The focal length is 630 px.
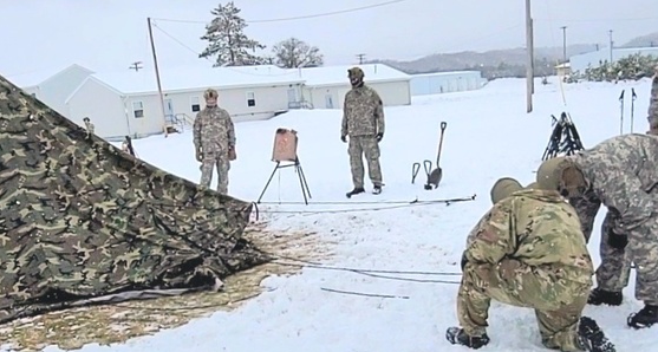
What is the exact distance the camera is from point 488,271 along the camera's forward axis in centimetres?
332

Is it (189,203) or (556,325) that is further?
(189,203)

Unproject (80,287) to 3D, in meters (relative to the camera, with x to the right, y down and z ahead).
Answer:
(-1.97, 0.88, 4.86)

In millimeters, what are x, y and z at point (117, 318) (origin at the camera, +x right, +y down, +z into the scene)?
(-1548, 1039, 4464)

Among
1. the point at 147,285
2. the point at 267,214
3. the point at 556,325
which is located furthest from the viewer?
the point at 267,214

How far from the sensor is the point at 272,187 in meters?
10.7

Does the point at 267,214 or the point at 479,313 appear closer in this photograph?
the point at 479,313

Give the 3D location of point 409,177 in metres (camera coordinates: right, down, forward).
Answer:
(1.26, 0.04, 10.02)

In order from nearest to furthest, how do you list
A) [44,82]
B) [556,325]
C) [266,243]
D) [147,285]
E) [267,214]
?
1. [556,325]
2. [147,285]
3. [266,243]
4. [267,214]
5. [44,82]

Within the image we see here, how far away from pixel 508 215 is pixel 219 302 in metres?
2.40

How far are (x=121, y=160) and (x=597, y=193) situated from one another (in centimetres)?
385

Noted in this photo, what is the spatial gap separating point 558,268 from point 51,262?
378cm

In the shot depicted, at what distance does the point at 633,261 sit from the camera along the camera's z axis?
3.64 m

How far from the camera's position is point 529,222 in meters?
3.23

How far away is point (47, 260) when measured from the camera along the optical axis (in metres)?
4.87

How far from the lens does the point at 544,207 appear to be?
3259 mm

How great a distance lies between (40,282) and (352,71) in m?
4.79

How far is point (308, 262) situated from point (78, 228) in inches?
79.1

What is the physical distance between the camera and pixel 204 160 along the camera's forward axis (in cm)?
856

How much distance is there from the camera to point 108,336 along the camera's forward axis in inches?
162

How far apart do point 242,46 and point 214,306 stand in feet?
159

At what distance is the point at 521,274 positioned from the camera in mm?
3214

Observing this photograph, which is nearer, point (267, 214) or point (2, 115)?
point (2, 115)
